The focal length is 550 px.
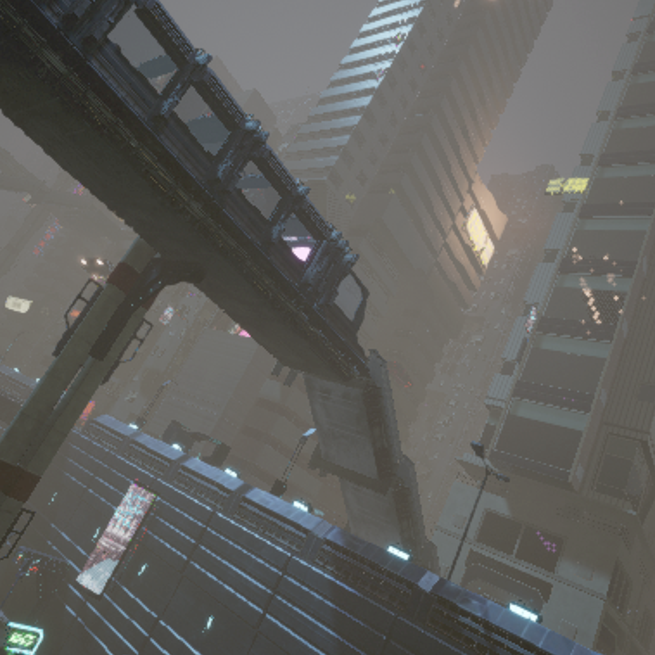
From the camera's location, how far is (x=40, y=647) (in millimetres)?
31666

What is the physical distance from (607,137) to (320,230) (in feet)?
140

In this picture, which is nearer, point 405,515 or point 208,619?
point 208,619

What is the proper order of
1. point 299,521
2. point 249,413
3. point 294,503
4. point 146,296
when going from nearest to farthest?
point 146,296
point 299,521
point 294,503
point 249,413

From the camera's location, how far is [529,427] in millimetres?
42298

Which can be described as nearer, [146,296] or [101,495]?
[146,296]

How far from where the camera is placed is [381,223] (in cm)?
6028

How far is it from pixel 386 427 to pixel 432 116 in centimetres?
4725

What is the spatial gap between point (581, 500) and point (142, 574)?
2999cm

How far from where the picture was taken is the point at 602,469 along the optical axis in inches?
1631

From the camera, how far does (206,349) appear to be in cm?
5720

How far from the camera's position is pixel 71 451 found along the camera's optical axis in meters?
40.3

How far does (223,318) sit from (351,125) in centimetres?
2549

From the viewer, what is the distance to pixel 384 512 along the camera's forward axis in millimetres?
33066

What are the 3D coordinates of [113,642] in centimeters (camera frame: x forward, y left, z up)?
(2905, 1166, -1698)

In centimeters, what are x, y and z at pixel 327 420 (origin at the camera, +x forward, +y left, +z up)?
(3115, 12, -524)

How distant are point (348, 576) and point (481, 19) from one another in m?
69.6

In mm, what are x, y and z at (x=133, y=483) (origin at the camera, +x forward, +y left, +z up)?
(33128, 11980, -9538)

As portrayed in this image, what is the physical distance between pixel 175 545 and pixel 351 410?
41.5 feet

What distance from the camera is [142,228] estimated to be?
21.2 metres

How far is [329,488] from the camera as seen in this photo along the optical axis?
5829 cm

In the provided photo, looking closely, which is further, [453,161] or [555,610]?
[453,161]

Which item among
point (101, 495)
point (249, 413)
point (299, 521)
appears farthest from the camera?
point (249, 413)
